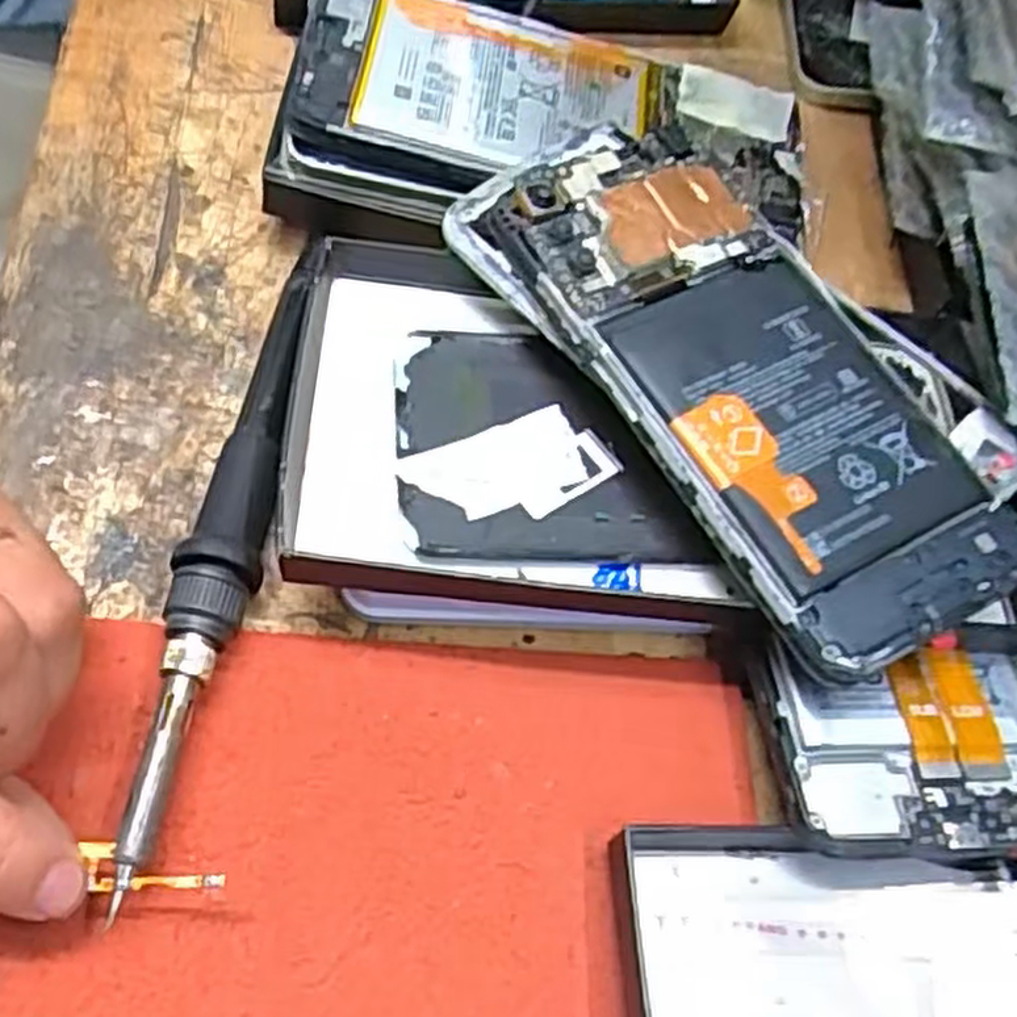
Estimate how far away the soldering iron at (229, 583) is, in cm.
24.9
